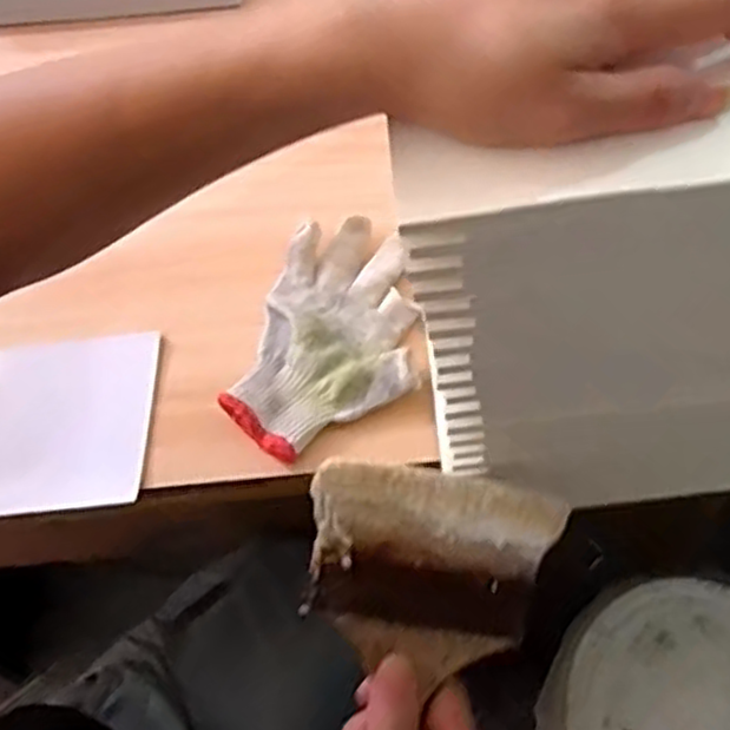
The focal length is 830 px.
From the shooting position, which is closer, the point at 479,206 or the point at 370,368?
the point at 479,206

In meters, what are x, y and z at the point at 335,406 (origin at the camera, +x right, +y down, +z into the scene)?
(-0.017, 0.024, 0.559)

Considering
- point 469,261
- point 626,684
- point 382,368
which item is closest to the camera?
point 469,261

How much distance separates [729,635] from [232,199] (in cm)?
60.1

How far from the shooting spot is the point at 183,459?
57.1cm

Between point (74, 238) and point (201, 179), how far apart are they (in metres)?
0.054

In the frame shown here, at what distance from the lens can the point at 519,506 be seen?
425mm

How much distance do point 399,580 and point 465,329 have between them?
0.144 meters

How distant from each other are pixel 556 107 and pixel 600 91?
1.7 cm

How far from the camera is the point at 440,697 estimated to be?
43.5cm

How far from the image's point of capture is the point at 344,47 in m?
0.270

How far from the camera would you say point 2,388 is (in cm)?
60.0

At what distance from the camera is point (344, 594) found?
41.9cm

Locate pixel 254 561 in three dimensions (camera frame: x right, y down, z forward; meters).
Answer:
(-0.088, 0.158, 0.734)

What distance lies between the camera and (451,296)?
321 millimetres

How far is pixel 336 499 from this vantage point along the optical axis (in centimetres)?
41.6

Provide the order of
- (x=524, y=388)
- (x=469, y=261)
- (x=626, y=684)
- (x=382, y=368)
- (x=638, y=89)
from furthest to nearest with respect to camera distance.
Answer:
(x=626, y=684) > (x=382, y=368) > (x=524, y=388) > (x=469, y=261) > (x=638, y=89)

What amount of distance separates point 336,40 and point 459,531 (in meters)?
0.250

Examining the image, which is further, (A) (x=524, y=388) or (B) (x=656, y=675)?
(B) (x=656, y=675)

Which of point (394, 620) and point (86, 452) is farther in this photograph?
point (86, 452)

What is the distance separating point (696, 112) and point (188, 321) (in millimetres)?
424

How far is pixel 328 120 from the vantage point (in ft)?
0.976

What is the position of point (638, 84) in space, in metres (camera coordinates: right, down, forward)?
(0.095, -0.097, 0.267)
